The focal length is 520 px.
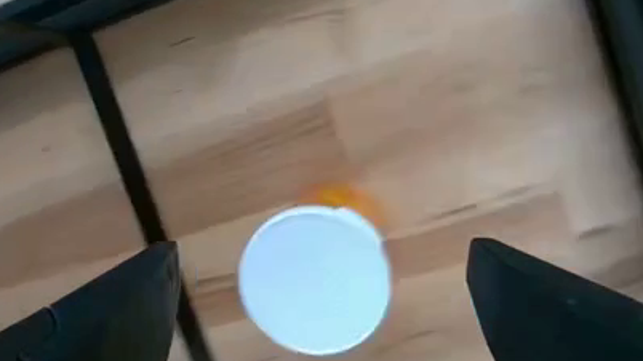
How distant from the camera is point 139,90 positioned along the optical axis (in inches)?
8.77

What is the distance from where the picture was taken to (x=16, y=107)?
229mm

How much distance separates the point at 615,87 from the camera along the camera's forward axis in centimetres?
20.3

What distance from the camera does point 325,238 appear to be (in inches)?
6.08

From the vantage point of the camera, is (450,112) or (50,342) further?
(450,112)

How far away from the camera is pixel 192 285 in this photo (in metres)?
0.234

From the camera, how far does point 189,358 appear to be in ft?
0.785

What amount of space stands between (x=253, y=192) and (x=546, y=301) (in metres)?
0.156

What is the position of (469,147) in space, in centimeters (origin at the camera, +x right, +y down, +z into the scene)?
(5.9, -1.3, 21.3)

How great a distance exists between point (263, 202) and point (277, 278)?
72mm

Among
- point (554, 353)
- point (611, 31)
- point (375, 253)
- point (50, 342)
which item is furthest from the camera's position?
point (611, 31)

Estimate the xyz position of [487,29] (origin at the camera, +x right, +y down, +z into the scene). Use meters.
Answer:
(0.064, -0.059, 0.206)

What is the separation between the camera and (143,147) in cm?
22.6

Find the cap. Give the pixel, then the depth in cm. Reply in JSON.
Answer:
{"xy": [315, 280], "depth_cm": 15.6}

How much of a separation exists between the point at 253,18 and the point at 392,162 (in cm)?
8.3

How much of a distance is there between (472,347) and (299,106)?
0.412 ft

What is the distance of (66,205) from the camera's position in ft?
0.767

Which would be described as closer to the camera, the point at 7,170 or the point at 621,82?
the point at 621,82
